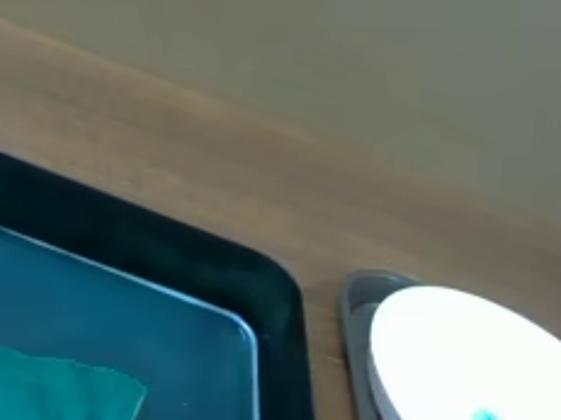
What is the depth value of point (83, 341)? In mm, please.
Its depth is about 349 millimetres.
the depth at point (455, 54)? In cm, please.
Estimated at 63.4 centimetres.
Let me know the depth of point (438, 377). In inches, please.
Somewhere near 17.7 inches.
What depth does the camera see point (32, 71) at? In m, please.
Its depth is about 0.526 metres.
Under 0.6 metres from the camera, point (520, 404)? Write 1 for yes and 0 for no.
1
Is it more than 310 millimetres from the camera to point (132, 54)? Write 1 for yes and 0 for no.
1
